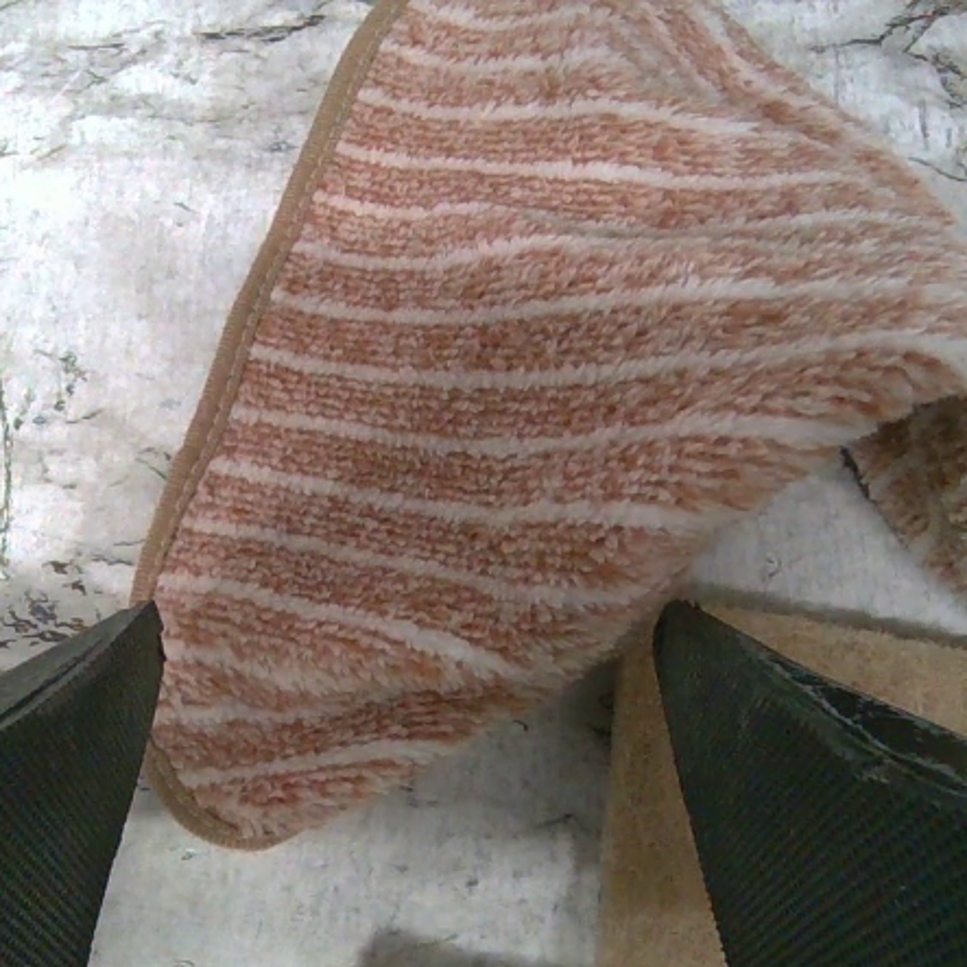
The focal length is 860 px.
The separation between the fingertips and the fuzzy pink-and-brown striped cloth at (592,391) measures 5.6 centimetres.
